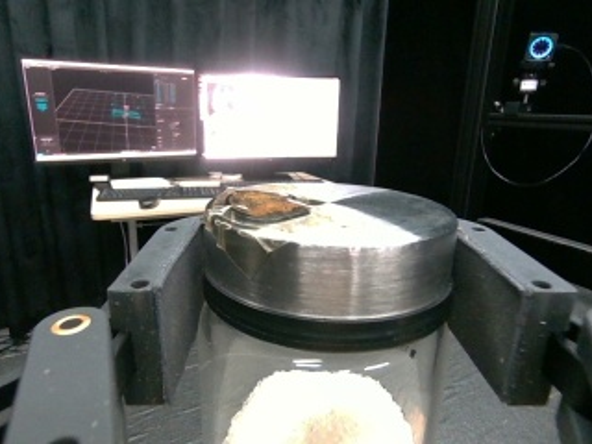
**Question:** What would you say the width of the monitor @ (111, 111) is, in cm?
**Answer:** around 38.9 centimetres

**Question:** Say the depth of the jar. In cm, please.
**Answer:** around 7.0 centimetres

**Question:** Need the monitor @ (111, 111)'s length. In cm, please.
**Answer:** around 66.6 centimetres

